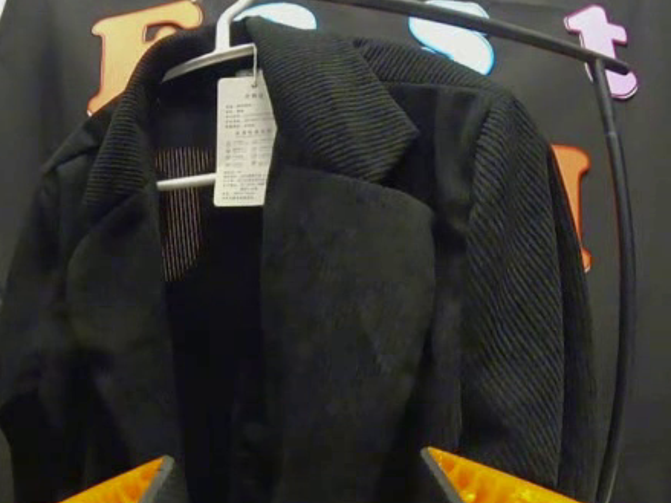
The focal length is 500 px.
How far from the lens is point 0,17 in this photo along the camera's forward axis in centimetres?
97.6

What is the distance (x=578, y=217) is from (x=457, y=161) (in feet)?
2.805

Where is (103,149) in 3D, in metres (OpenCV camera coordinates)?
(-0.156, -0.078, 0.299)

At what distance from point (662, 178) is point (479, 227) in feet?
3.348

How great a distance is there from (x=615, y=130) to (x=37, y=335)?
22.98 inches

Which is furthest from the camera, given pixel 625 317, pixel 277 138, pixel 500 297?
pixel 625 317

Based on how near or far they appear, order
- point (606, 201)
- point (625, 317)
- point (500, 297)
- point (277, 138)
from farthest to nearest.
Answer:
point (606, 201)
point (625, 317)
point (277, 138)
point (500, 297)

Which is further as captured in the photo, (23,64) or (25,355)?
(23,64)

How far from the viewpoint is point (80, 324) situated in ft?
0.953

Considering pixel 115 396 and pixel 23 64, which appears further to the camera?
pixel 23 64

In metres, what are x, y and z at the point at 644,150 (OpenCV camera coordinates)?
(0.728, -0.253, 0.961)

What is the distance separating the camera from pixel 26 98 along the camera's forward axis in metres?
0.997

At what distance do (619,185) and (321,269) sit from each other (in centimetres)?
36.9

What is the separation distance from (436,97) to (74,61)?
44.01 inches

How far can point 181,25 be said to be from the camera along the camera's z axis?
101.7 cm

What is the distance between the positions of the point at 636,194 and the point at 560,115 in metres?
0.270

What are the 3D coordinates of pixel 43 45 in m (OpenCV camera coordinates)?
(-0.752, -0.612, 1.008)

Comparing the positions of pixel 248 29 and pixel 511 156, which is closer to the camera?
pixel 511 156

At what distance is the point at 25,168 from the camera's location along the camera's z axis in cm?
99.7

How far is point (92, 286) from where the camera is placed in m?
0.292

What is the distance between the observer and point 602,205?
3.183ft

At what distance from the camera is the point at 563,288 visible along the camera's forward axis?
244mm

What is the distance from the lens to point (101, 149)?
30.0cm
